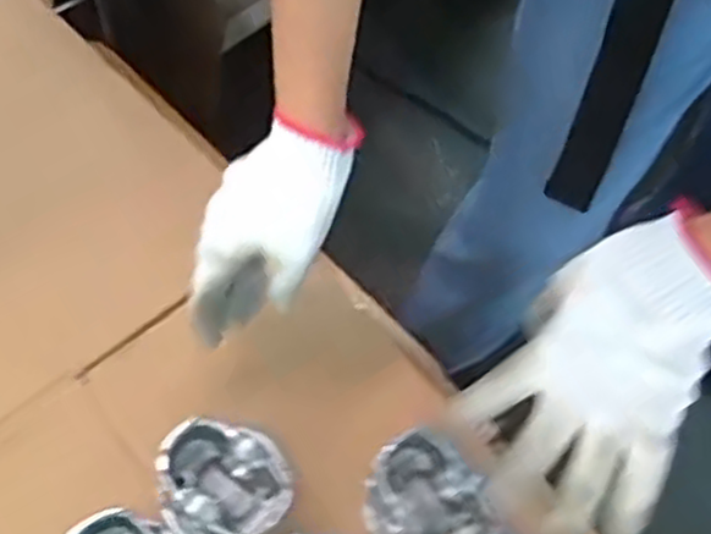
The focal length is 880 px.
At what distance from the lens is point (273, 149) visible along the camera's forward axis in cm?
52.7

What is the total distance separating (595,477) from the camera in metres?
0.472

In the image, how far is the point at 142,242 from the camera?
0.728 meters

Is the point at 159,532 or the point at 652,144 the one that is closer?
the point at 159,532

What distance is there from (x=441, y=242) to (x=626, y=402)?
0.344m

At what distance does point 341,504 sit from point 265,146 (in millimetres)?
247

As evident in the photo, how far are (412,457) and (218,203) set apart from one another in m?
0.210

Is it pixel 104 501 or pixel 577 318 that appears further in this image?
pixel 104 501

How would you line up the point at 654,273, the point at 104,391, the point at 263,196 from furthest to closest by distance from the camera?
the point at 104,391 → the point at 263,196 → the point at 654,273

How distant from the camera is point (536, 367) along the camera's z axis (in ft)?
1.595

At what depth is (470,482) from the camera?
556mm

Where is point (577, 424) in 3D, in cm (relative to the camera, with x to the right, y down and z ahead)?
(11.7, 8.3, 47.0)

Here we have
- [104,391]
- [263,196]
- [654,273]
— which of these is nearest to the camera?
[654,273]

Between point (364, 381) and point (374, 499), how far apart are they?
10.0 centimetres

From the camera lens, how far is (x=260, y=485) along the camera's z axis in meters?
0.560

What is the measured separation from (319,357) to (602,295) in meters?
0.238

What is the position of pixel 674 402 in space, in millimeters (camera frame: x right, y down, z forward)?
(168, 71, 468)

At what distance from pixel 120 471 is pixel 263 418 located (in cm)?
11.8

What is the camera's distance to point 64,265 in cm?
70.1

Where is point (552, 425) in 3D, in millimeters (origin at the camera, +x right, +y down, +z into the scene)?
(105, 85, 474)

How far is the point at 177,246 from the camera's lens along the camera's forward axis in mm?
739

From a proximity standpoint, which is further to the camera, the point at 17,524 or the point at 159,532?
the point at 17,524

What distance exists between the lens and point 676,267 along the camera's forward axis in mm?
462
